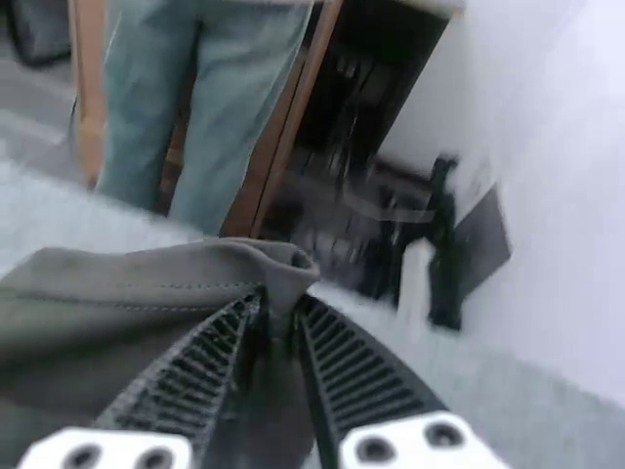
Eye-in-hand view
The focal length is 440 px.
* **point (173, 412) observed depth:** 3.3 inches
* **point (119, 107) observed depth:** 31.3 inches
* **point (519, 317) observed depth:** 35.2 inches
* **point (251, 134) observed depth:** 32.7 inches
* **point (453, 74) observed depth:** 53.5 inches
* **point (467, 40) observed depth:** 51.5 inches
